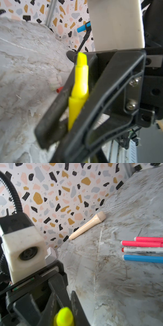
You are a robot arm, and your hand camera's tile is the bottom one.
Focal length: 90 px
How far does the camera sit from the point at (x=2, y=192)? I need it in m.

0.445 m, roughly.

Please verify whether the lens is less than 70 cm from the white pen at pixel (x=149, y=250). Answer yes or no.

yes

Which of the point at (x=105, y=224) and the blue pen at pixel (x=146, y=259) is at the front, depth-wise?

The nearer one is the blue pen at pixel (x=146, y=259).

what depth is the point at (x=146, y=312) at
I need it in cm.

I'd say 21.9 cm.

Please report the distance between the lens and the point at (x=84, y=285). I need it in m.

That's 0.334 m.

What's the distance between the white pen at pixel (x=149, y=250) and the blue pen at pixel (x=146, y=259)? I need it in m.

About 0.025 m apart.

